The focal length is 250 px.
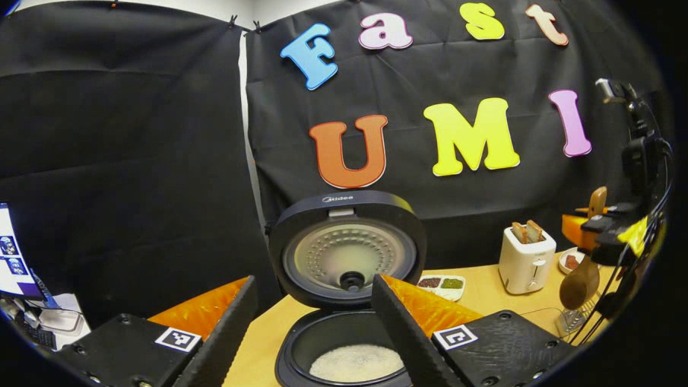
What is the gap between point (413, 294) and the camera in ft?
0.398

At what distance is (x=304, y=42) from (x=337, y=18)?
0.684ft

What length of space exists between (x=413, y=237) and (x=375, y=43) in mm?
907

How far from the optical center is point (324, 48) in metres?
0.866

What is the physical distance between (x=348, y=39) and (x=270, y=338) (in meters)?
1.201

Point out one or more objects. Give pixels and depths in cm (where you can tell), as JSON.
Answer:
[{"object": "chopstick holder", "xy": [572, 319]}, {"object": "rice cooker", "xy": [347, 309], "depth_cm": 35.2}]

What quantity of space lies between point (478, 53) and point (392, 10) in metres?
0.439

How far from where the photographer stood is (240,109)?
944 millimetres

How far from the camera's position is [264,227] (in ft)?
3.497

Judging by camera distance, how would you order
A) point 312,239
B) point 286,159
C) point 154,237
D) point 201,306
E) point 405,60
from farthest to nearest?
point 286,159, point 405,60, point 154,237, point 312,239, point 201,306

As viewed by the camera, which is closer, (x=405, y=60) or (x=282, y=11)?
(x=405, y=60)

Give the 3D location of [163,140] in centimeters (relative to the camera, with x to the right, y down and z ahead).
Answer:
(-61.7, -19.5, 64.3)

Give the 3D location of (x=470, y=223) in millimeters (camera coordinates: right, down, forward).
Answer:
(434, 123, 751)

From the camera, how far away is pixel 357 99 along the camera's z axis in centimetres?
86.3

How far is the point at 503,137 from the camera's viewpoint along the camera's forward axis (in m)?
0.693

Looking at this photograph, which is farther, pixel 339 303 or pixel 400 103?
pixel 400 103

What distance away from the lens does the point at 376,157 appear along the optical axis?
2.823 feet

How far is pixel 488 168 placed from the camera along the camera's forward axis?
72.4 cm
